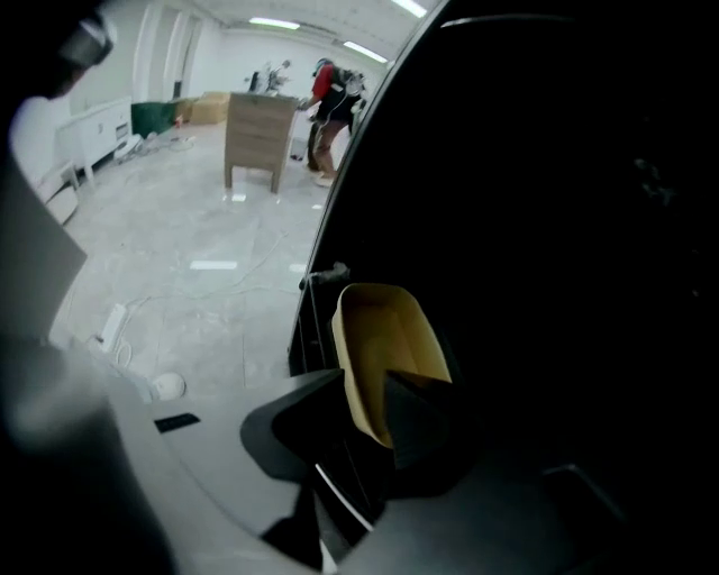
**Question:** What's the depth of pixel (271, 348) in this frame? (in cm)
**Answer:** 69.7 cm.

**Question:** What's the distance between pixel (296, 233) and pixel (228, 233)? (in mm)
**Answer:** 457 mm.

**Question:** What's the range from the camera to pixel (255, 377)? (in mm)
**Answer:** 603 mm.

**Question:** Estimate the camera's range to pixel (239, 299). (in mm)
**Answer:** 748 mm.

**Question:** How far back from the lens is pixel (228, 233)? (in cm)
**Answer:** 90.9 cm.

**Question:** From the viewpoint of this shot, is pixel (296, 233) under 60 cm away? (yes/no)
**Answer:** No.

